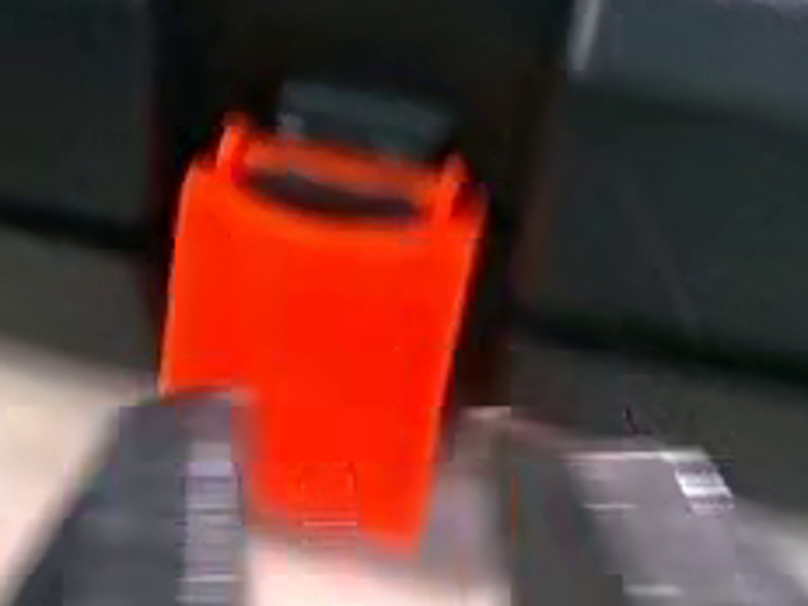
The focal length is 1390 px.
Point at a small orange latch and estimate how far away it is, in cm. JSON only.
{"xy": [323, 274], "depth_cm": 12.8}
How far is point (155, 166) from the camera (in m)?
0.13
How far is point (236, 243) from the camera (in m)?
0.13
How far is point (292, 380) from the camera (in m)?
0.13
